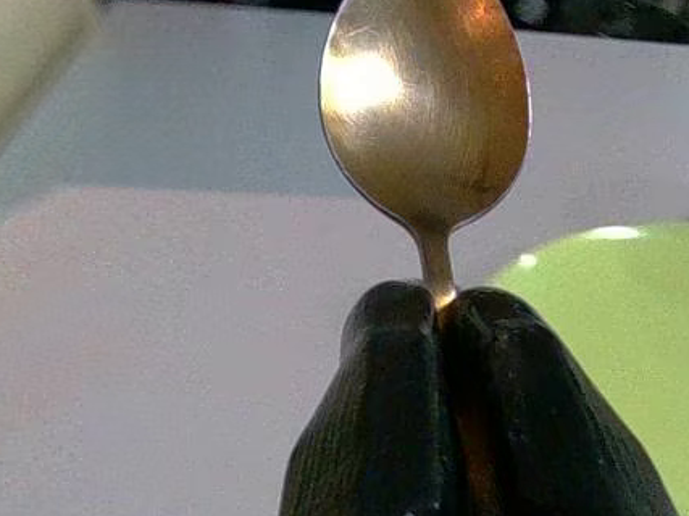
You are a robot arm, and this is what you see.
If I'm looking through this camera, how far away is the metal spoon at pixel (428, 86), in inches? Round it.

5 inches, roughly.

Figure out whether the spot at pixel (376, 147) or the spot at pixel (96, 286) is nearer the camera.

The nearer one is the spot at pixel (376, 147).

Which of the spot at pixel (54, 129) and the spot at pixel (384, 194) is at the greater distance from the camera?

The spot at pixel (54, 129), by depth.

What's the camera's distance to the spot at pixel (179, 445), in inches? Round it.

Close to 10 inches.

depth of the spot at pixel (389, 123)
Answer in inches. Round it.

Its depth is about 5 inches.

